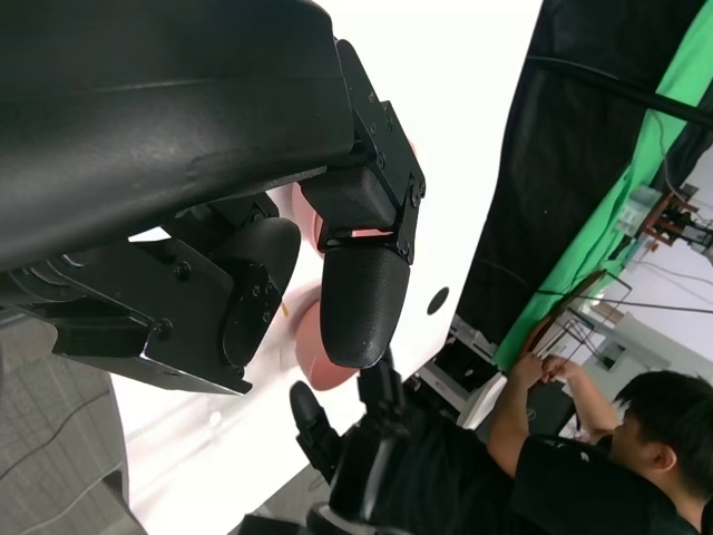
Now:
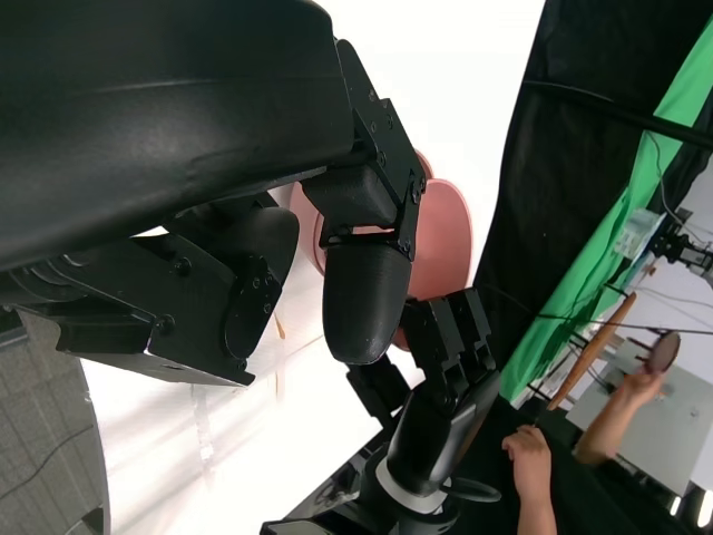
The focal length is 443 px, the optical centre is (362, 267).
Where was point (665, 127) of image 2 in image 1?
[669, 106]
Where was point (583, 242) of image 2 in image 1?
[583, 220]
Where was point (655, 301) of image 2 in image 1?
[657, 276]
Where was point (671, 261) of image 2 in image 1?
[672, 238]
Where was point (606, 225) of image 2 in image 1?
[608, 203]
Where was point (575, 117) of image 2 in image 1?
[579, 94]
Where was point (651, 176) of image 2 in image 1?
[654, 154]
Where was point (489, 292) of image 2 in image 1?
[489, 268]
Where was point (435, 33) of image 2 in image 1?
[435, 18]
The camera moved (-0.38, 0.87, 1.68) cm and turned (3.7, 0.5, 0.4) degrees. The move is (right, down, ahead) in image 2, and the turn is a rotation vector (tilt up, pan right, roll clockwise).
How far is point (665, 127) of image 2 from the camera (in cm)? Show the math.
Match in image 1: (669, 106)
Lens distortion: small
Corrected for the turn = (669, 106) rotated by (-3.7, -0.5, -0.4) degrees = (656, 136)
Shift in x = 656 - 665 = -9 px, too small to triangulate
Depth by eye: about 72.0 cm
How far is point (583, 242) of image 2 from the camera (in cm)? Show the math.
Match in image 1: (583, 220)
Lens distortion: small
Corrected for the turn = (583, 220) rotated by (-3.7, -0.5, -0.4) degrees = (577, 247)
Shift in x = 577 - 583 = -6 px, too small to triangulate
Depth by eye: about 90.4 cm
